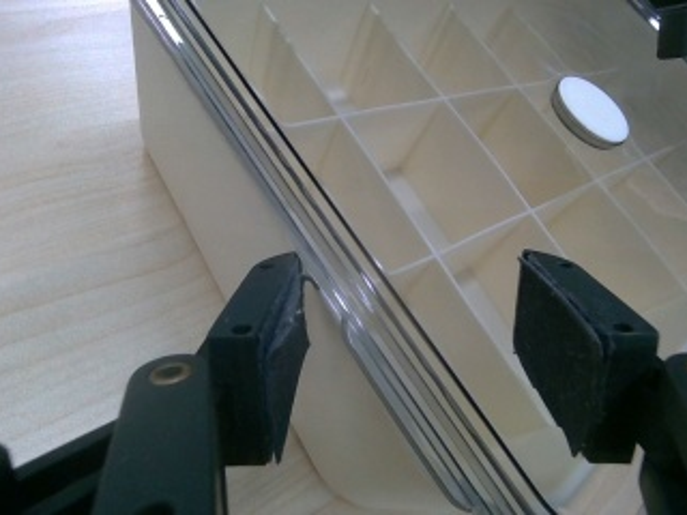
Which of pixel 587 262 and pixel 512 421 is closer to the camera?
pixel 512 421

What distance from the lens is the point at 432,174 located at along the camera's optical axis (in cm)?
22.2

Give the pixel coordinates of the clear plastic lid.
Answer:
(512, 183)

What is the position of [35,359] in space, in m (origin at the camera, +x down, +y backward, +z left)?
(0.031, -0.146, 0.094)

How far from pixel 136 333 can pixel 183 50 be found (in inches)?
3.82

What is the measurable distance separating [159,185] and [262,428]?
0.477 ft

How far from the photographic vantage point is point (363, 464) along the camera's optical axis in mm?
112

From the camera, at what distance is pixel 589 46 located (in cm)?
28.1

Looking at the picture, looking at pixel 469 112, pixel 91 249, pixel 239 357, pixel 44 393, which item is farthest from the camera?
pixel 469 112

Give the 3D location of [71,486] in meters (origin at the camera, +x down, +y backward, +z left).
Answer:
(0.029, -0.060, 0.034)

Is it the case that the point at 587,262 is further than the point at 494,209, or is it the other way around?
the point at 587,262

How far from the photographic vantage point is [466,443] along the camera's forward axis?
74 millimetres

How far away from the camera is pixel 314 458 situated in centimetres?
15.1

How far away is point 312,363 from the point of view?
0.359 feet

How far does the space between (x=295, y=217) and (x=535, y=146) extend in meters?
0.185

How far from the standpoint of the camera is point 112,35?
0.724ft

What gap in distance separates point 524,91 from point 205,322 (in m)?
0.191

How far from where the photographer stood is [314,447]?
148mm
